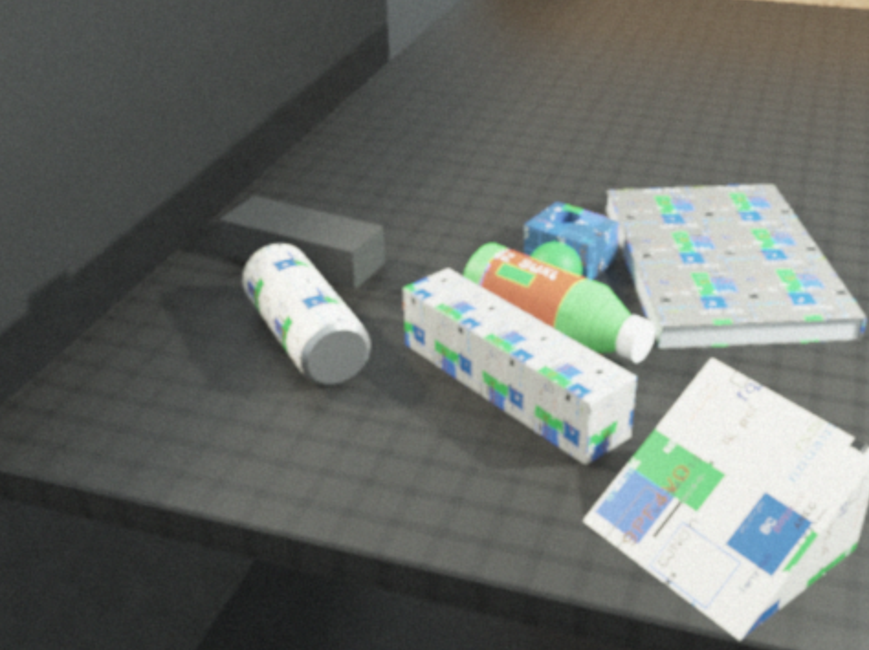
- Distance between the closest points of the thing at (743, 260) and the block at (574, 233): 0.6 cm
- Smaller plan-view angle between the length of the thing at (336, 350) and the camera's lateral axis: 63°
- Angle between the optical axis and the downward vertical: 57°
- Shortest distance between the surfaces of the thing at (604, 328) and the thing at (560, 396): 1.0 cm
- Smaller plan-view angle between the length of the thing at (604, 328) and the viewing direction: 49°
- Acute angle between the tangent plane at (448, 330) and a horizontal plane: 90°
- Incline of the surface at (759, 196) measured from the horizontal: 0°
